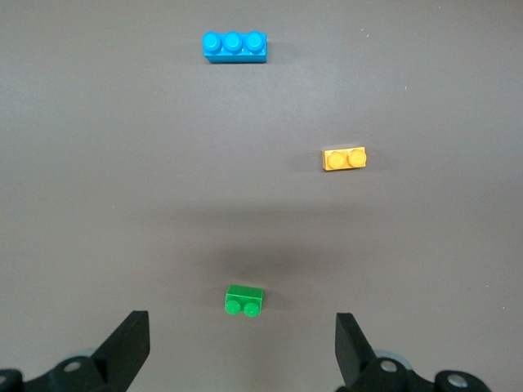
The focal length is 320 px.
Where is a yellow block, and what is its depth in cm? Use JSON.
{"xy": [347, 158], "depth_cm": 48.3}
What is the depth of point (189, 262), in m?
0.574
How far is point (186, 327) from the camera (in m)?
0.600
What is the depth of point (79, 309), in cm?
60.2
